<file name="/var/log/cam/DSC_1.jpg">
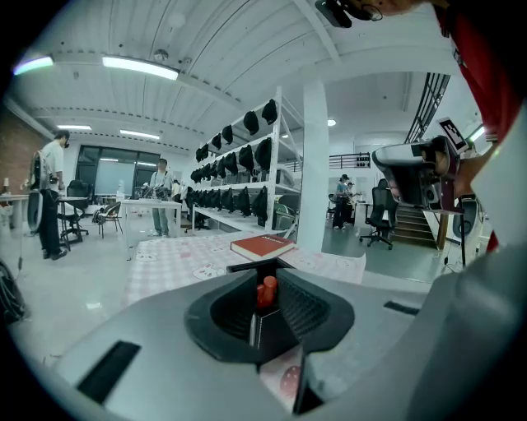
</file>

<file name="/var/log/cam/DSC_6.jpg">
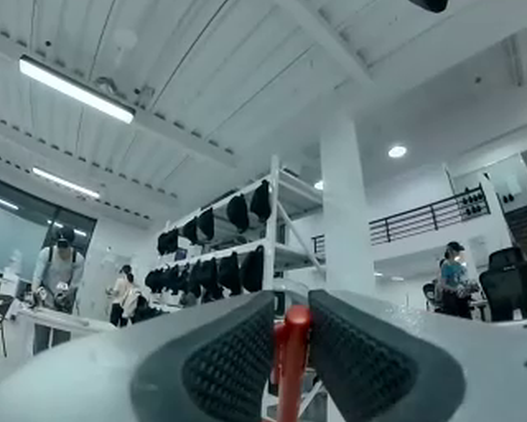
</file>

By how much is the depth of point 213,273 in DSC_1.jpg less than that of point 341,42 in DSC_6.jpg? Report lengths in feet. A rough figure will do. 4 feet
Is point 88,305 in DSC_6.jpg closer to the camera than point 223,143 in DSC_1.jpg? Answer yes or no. no
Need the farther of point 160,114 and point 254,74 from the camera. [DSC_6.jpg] point 160,114
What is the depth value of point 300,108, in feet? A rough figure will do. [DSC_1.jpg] approx. 7 feet
